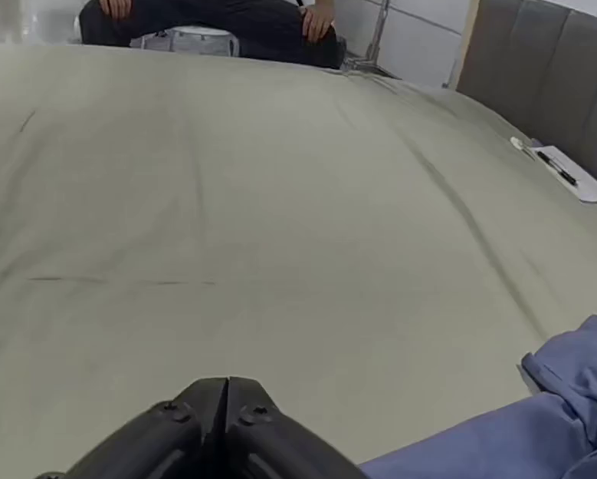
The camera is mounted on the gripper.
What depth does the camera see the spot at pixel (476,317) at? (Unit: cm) about 38.6 cm
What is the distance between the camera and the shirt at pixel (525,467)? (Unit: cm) about 24.1 cm
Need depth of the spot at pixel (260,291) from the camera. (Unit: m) about 0.344 m
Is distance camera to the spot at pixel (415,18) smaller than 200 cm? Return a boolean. false
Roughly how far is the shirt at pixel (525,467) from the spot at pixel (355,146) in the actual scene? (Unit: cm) about 51.6 cm
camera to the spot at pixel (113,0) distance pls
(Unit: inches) about 38.1 in
